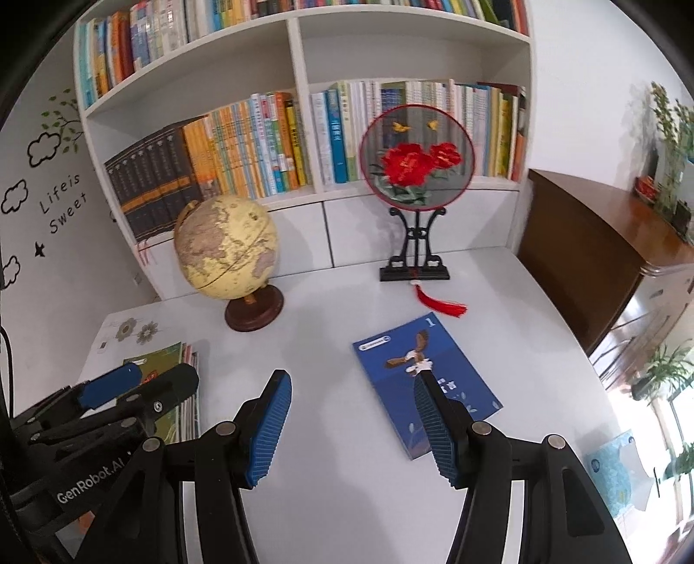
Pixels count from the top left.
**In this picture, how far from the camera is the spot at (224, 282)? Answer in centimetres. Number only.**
39.1

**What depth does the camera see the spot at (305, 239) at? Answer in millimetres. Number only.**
580

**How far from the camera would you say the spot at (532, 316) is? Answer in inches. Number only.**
18.4

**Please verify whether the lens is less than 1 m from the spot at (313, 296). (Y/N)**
Y

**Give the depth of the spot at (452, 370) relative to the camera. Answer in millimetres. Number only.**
410

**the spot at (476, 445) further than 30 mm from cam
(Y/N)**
Y

